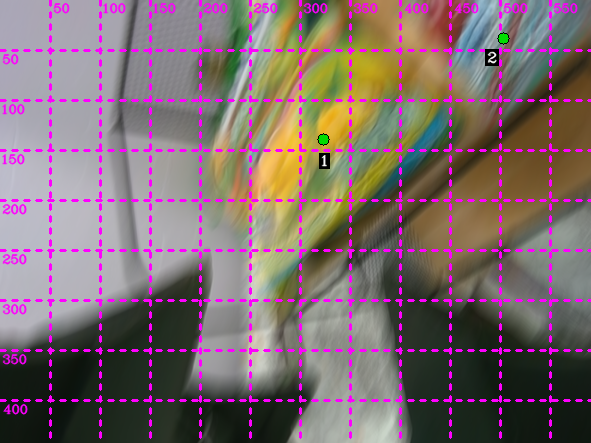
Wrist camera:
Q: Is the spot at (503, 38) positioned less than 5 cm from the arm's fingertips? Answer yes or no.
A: No.
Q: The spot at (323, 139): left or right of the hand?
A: Right.
